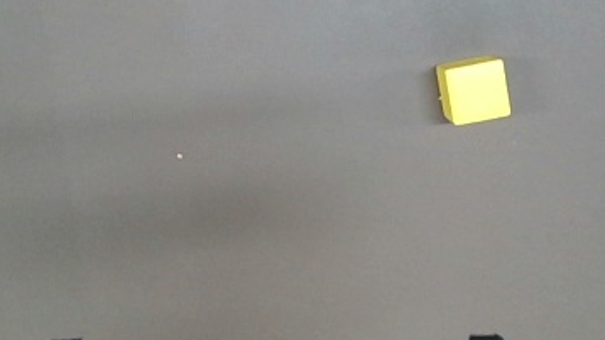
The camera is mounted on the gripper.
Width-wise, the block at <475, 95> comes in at 0.055 metres.
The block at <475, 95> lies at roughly 0.545 metres from the camera.
